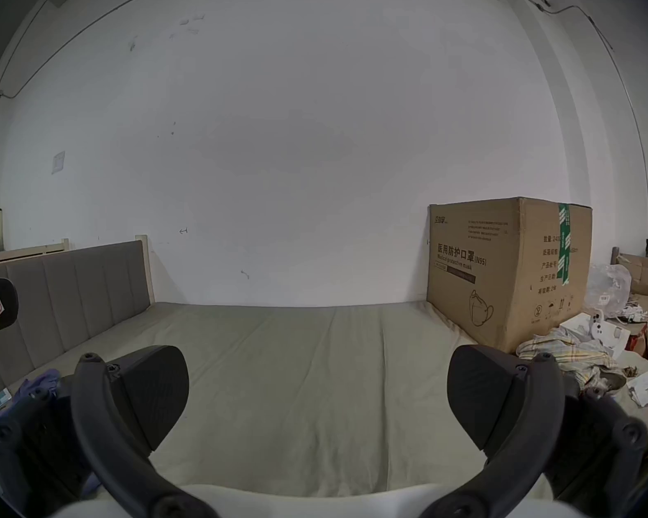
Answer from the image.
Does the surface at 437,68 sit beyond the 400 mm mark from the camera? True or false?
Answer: True
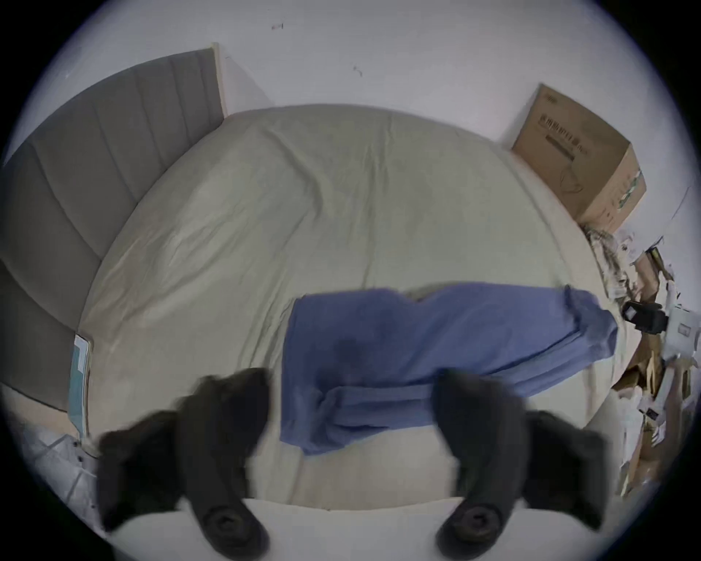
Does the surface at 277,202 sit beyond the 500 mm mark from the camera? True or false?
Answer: False
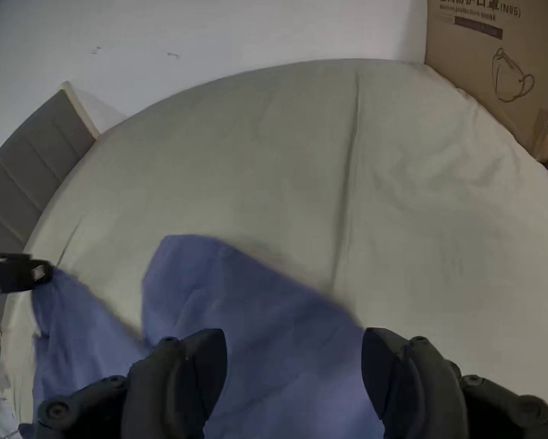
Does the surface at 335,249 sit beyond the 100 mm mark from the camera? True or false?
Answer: True
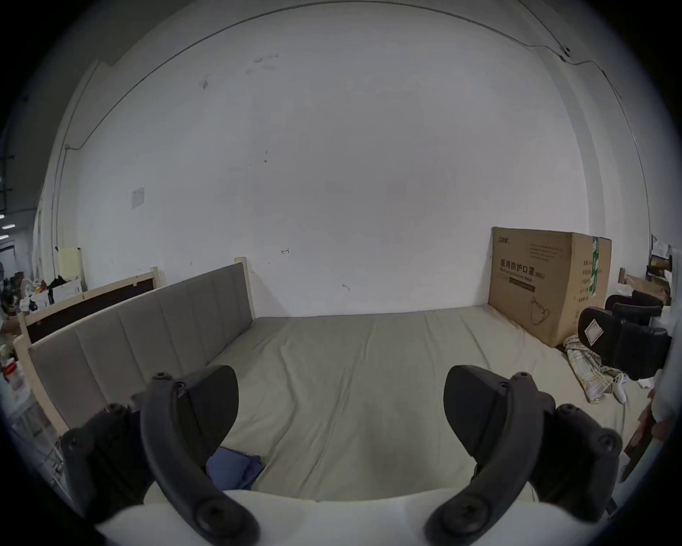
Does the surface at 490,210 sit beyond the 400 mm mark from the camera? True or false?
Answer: True
